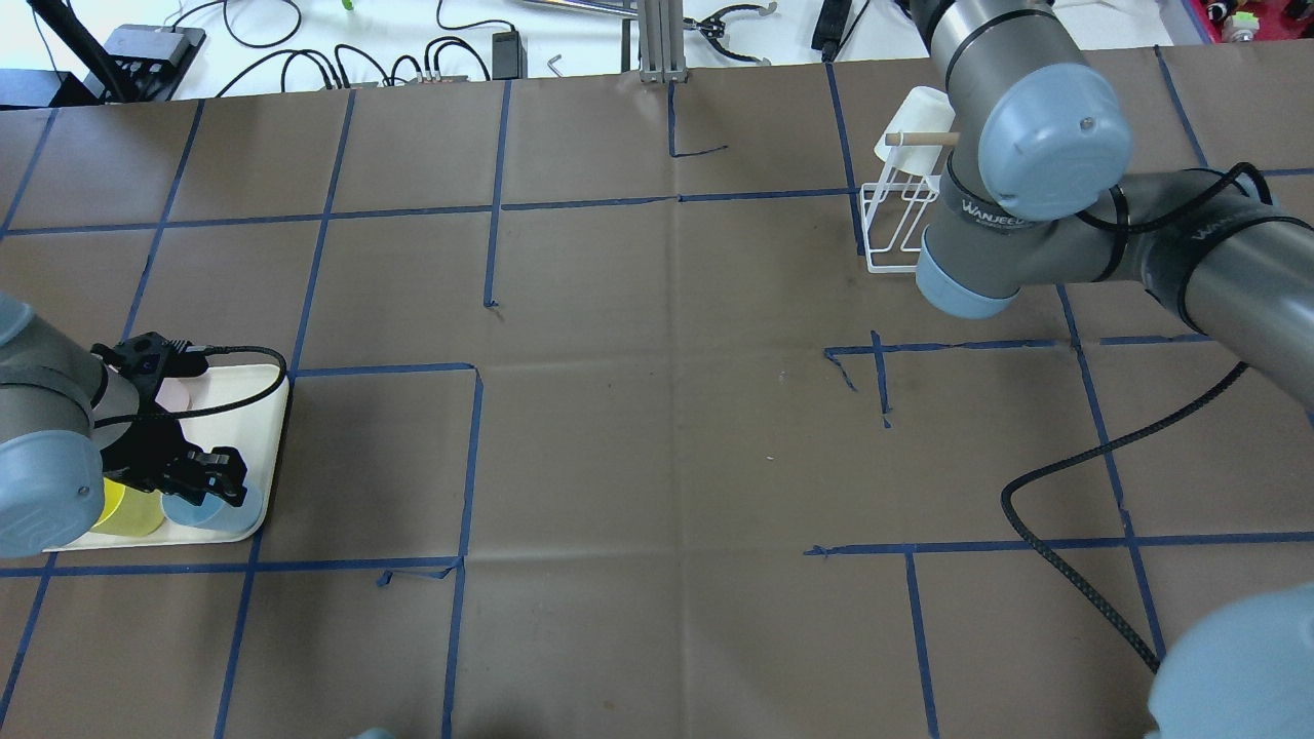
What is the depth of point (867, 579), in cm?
76.7
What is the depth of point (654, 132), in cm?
103.5
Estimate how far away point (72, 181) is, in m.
1.061
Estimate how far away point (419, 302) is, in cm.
94.1
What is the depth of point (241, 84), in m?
1.217
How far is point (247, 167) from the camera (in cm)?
104.9
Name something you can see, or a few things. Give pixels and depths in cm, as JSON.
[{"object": "black power adapter", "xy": [509, 55], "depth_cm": 120.0}, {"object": "aluminium frame post", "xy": [661, 28], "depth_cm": 98.1}]
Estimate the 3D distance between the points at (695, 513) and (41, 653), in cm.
72.5
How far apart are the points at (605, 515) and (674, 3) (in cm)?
66.8
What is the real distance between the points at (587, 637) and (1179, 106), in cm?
105.5
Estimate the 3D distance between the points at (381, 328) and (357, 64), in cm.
58.1
